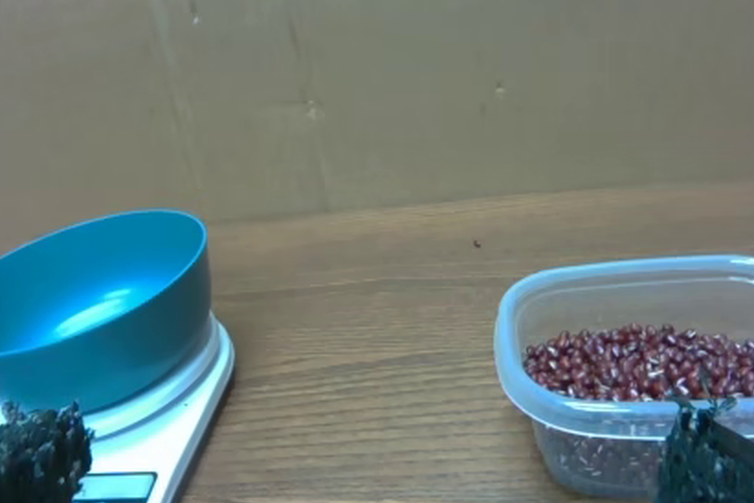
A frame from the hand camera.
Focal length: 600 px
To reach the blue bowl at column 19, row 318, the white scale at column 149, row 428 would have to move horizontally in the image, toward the left.
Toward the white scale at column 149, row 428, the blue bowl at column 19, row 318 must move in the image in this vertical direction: down.
